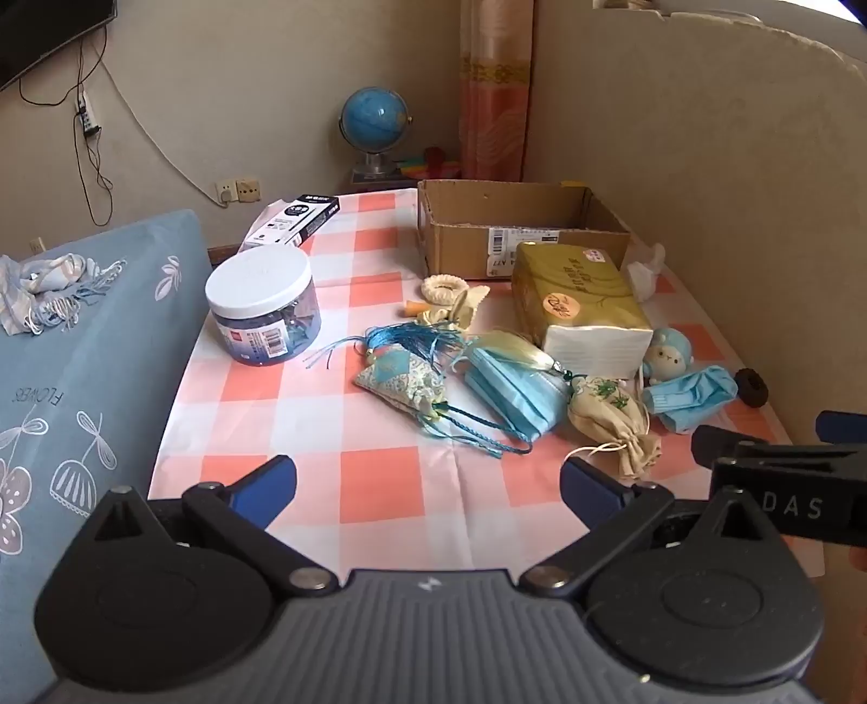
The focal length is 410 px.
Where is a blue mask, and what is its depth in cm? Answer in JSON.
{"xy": [531, 399], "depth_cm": 28.6}
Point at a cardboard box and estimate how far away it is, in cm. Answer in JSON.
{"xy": [459, 240], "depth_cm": 39.1}
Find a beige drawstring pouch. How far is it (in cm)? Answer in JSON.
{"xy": [603, 409], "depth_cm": 25.8}
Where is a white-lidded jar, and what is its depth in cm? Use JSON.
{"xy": [260, 294], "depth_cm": 30.8}
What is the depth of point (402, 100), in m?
1.044
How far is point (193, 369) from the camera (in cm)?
34.3
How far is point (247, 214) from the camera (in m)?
1.360
